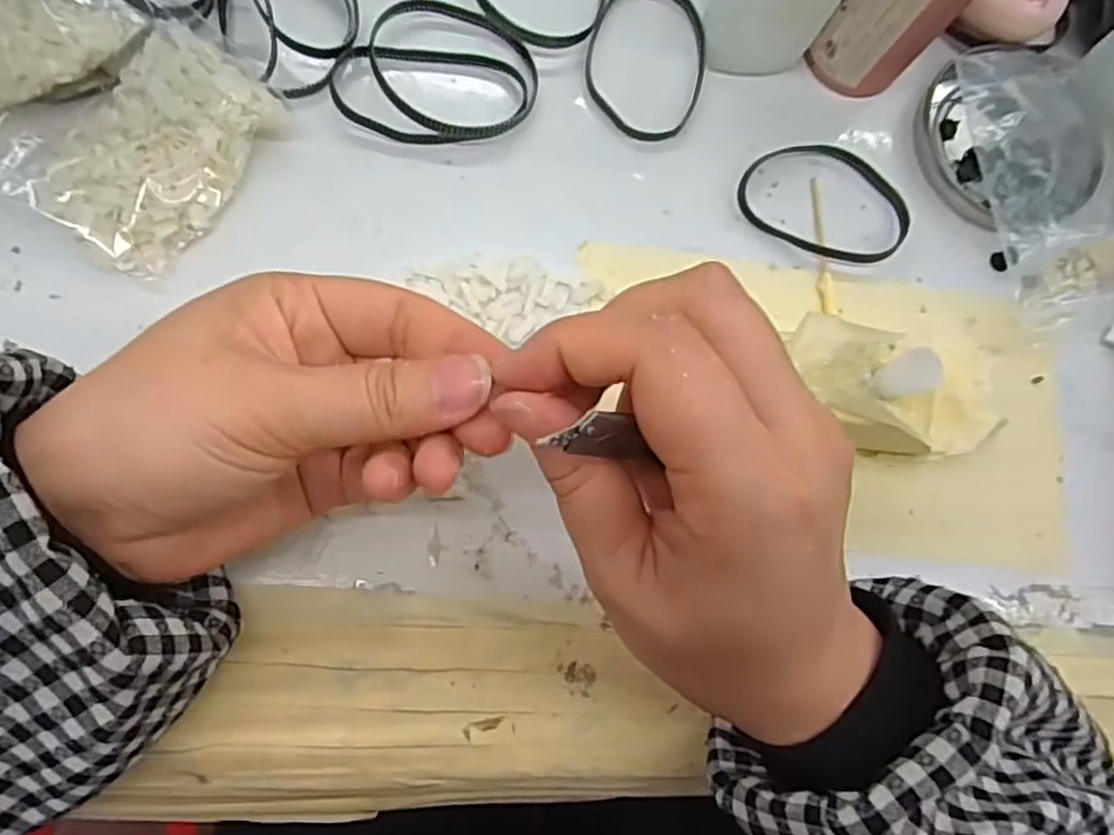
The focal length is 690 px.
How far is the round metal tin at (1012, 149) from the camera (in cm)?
28.6
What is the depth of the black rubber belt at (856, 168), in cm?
27.8
